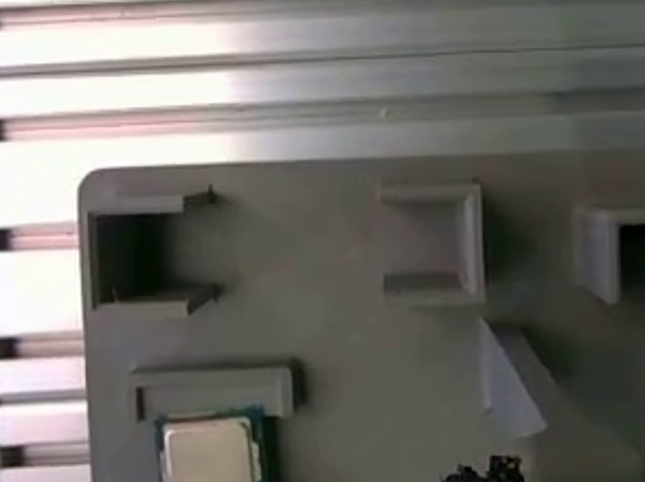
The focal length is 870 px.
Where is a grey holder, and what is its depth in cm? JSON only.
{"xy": [428, 222], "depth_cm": 31.3}
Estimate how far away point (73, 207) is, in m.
0.314
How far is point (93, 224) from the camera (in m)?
0.270
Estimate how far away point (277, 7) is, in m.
0.316
